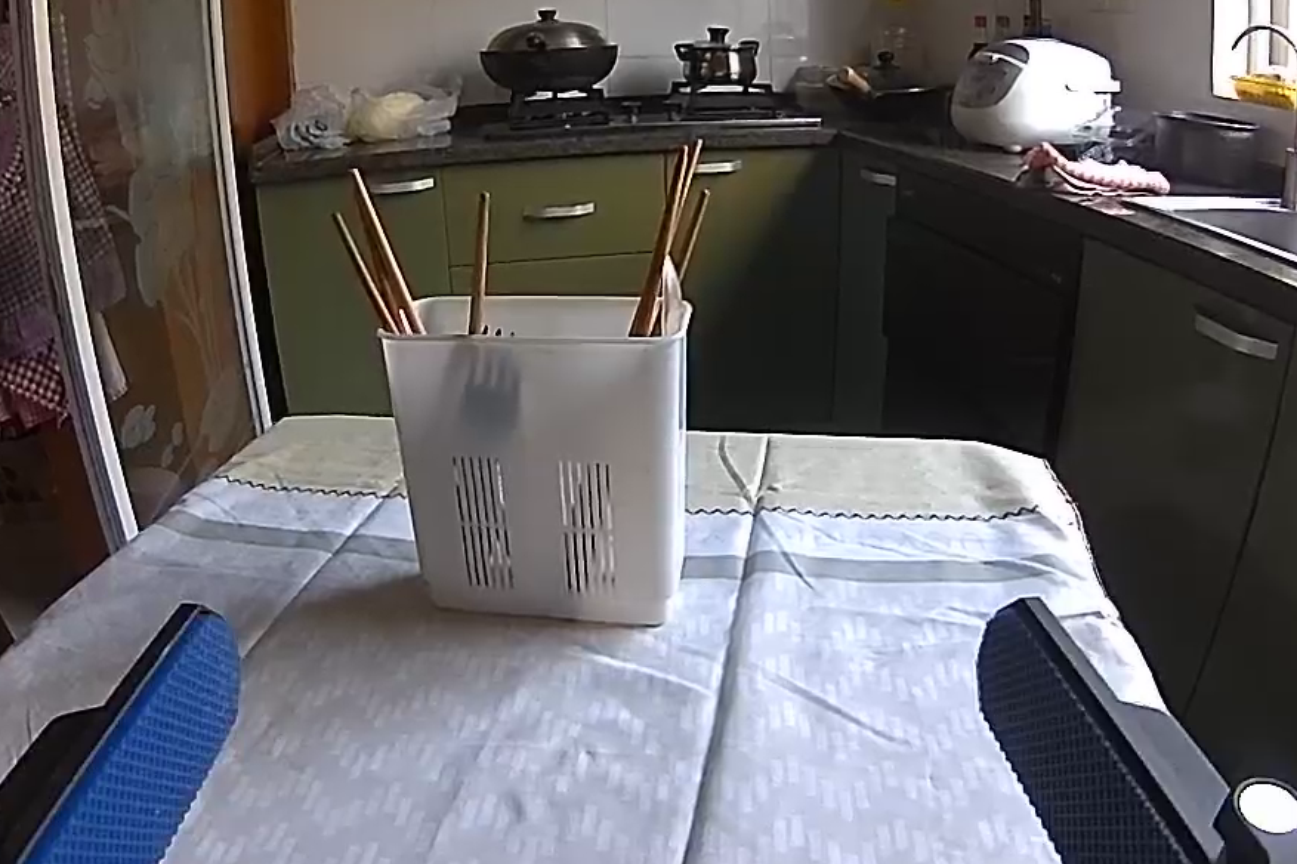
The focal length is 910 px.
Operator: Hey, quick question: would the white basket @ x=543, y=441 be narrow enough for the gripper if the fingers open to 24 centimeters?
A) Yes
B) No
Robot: A
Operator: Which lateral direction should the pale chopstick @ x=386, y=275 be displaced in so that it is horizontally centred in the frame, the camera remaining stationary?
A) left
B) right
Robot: B
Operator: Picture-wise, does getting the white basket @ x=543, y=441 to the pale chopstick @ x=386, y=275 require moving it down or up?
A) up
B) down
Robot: A
